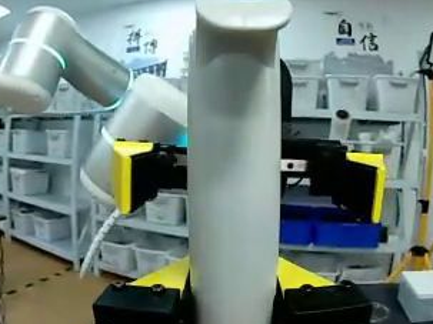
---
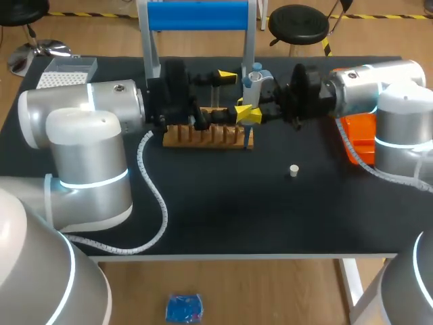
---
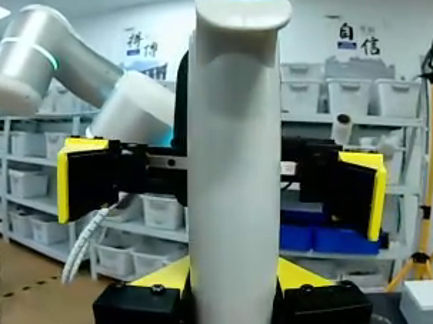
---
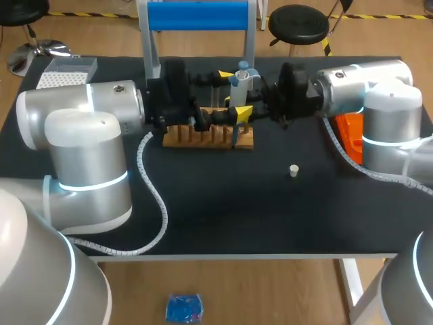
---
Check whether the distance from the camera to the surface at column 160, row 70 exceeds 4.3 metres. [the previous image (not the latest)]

No.

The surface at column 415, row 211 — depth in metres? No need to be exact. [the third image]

The depth is 1.9 metres.

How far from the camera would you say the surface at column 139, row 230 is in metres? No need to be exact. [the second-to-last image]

Somewhere near 2.1 metres.

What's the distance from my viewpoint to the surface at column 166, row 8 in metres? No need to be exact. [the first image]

Roughly 2.7 metres from the viewpoint.

